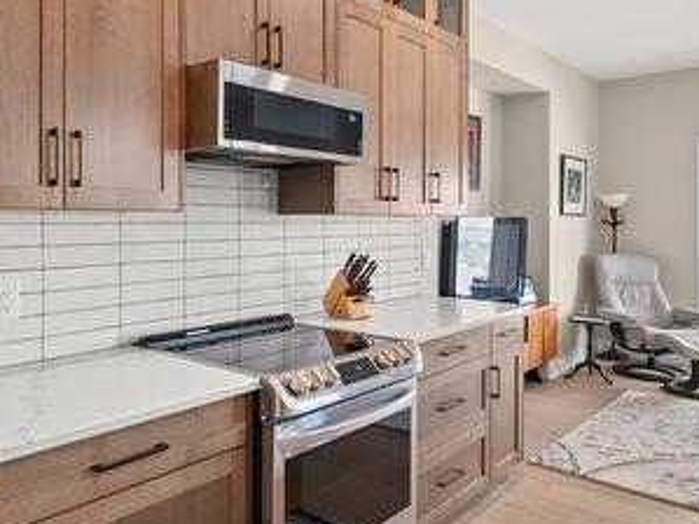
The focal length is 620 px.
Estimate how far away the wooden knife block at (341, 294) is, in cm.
268.6
